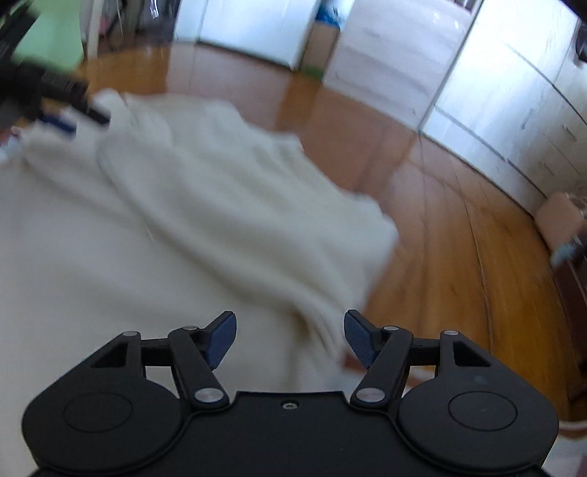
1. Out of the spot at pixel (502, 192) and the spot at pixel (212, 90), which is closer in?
The nearer one is the spot at pixel (212, 90).
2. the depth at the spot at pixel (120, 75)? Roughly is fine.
About 24 inches.
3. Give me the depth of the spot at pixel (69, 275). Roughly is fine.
8 inches, roughly.
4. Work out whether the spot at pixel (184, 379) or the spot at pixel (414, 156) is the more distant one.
The spot at pixel (414, 156).
